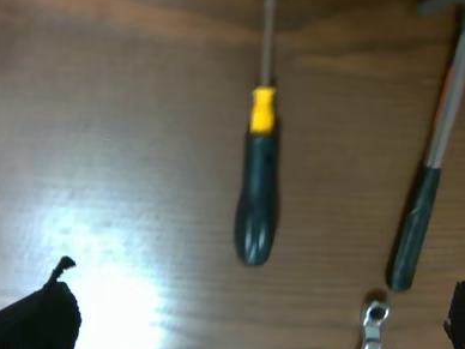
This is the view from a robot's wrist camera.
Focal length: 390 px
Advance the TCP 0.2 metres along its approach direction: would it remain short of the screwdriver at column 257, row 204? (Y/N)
N
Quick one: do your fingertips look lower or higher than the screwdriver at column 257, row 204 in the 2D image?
lower
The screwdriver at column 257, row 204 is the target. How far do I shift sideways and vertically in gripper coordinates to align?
0.002 metres left / 0.032 metres down
